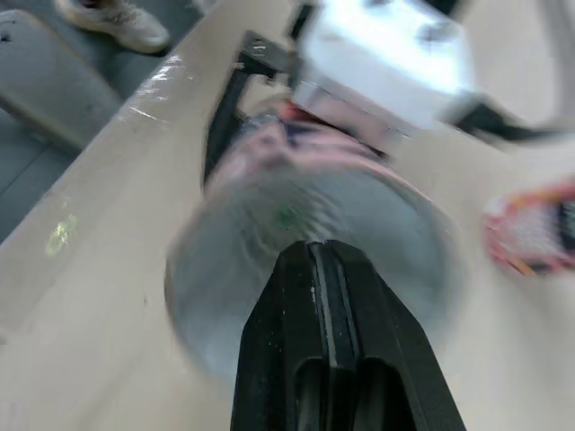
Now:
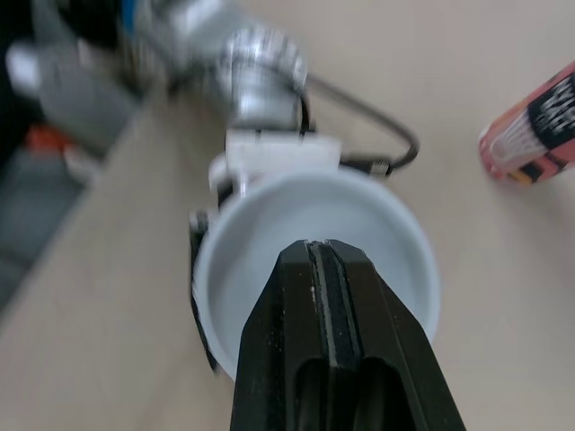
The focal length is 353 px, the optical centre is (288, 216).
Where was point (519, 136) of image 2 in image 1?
[531, 227]
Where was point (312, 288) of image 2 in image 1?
on the gripper
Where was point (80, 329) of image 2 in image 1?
out of view
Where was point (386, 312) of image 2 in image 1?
on the gripper
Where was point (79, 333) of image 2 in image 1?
out of view
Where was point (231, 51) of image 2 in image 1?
moved
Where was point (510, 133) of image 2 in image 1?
[522, 221]
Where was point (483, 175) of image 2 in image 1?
[483, 254]
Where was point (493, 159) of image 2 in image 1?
[497, 241]
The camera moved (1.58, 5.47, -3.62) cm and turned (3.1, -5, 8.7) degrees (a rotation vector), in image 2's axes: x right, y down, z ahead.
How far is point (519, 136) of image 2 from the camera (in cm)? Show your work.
Match in image 1: (531, 227)
Lens distortion: small
Corrected for the turn = (531, 227) rotated by (-3.1, 5, -8.7) degrees = (580, 206)
Shift in y = 206 − 136 = 70 px
Pixels from centre = 206 − 216 = -10 px
Depth = (focal length × move down − pixels from centre × move ahead) ÷ shift = (353 × 5.47 − (-10) × (-3.62)) ÷ 70 = (1930.91 − 36.2) ÷ 70 = 1894.71 ÷ 70 = 27.1 cm
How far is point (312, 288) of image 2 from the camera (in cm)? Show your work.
Match in image 1: it moves with the camera, so can't triangulate
Depth ≈ 6.7 cm
